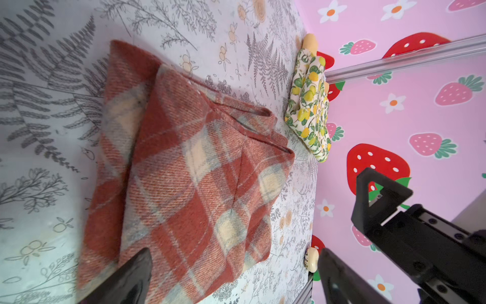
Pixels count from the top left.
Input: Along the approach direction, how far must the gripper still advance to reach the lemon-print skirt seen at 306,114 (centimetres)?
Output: 29.5 cm more.
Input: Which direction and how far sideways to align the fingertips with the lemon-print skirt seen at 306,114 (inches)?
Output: Looks like 6.0 in to the right.
